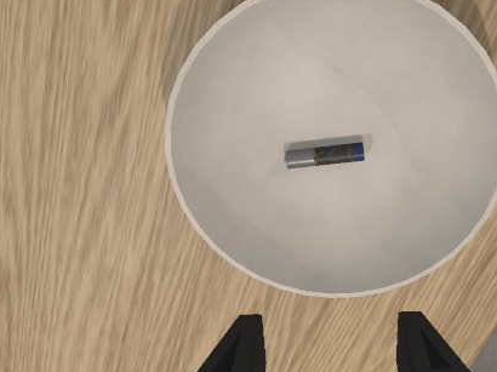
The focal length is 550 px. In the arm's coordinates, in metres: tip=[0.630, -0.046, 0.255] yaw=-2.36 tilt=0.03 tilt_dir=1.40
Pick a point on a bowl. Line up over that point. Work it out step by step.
Bowl: pixel (337, 93)
Spot straight below the gripper: (334, 95)
Gap right in the picture ≈ 0.002 m
Gap up in the picture ≈ 0.001 m
Picture right, in the arm's axes = (cos(yaw), sin(yaw)) = (cos(-2.36), sin(-2.36)) = (-0.710, -0.704)
Picture up, in the arm's axes = (-sin(yaw), cos(yaw)) = (0.704, -0.710)
Move = gap right × picture right + gap up × picture up = 0.002 × (-0.710, -0.704) + 0.001 × (0.704, -0.710) = (-0.001, -0.002) m
Target = tip + move = (0.630, -0.046) + (-0.001, -0.002) = (0.629, -0.048) m
Distance to move = √((-0.001)² + (-0.002)²) = 0.002 m
Already lined up (within 0.02 m)? 0.002 < 0.02, so yes
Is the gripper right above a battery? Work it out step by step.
Battery: pixel (324, 155)
Spot straight below the gripper: (334, 95)
Gap right in the picture ≈ -0.006 m
Gap up in the picture ≈ -0.031 m
Picture right, in the arm's axes = (cos(yaw), sin(yaw)) = (cos(-2.36), sin(-2.36)) = (-0.710, -0.704)
Picture up, in the arm's axes = (-sin(yaw), cos(yaw)) = (0.704, -0.710)
Move = gap right × picture right + gap up × picture up = -0.006 × (-0.710, -0.704) + (-0.031) × (0.704, -0.710) = (-0.018, 0.026) m
Target = tip + move = (0.630, -0.046) + (-0.018, 0.026) = (0.612, -0.020) m
Distance to move = √((-0.018)² + 0.026²) = 0.032 m
Lined up (within 0.02 m)? 0.032 ≥ 0.02, so no
